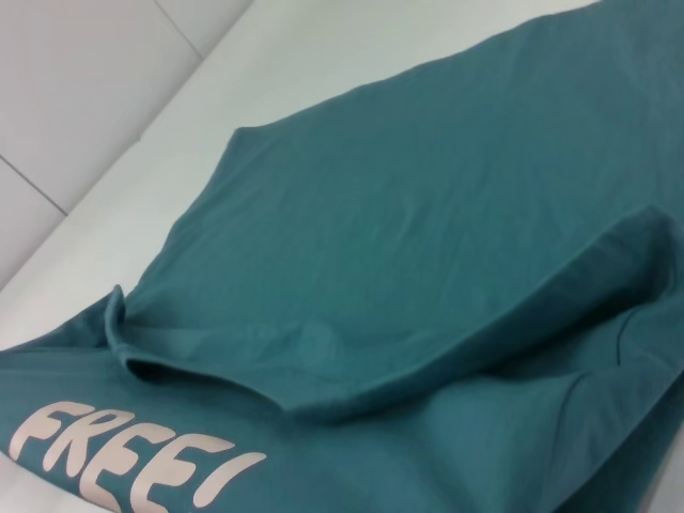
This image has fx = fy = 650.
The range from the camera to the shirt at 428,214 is 43.2 centimetres.
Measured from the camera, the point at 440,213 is 42.6 centimetres away.
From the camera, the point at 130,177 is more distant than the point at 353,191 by 41.5 centimetres.
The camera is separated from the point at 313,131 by 62.5 centimetres.
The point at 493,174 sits 42.4 centimetres from the camera.
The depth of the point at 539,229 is 36.9 centimetres.
